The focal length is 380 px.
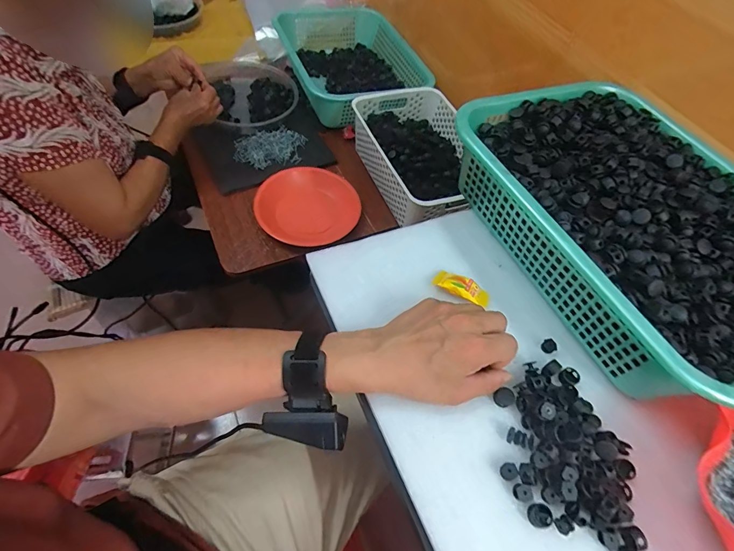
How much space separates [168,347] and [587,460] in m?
0.367

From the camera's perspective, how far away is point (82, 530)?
0.884 feet

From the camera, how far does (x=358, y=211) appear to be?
76.3cm

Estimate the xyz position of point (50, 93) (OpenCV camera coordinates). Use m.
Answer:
(-0.444, -0.256, 0.537)

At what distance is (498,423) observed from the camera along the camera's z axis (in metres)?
0.345

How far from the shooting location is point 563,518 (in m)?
0.303

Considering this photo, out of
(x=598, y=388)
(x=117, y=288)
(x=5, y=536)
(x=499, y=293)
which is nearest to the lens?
(x=5, y=536)

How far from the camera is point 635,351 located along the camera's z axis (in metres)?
0.326

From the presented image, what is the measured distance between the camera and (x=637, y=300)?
335mm

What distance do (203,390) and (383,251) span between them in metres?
0.238

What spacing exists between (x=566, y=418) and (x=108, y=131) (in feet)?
2.721

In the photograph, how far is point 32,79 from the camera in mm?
517

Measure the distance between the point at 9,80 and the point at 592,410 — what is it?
2.556 feet

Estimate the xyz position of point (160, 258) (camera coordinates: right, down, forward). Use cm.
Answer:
(-43.7, -3.6, 80.9)

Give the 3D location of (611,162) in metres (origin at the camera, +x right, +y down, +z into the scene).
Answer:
(0.283, -0.130, 0.442)

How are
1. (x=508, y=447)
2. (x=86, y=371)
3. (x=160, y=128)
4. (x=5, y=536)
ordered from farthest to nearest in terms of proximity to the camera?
(x=160, y=128) > (x=508, y=447) > (x=86, y=371) > (x=5, y=536)

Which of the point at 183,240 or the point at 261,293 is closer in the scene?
the point at 183,240

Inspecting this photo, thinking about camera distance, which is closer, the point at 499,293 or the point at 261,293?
the point at 499,293

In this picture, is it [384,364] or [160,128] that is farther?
[160,128]

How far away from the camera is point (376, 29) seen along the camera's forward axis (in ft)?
3.631

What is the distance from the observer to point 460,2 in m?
1.077

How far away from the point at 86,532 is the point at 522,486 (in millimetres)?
328

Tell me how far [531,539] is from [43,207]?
804mm
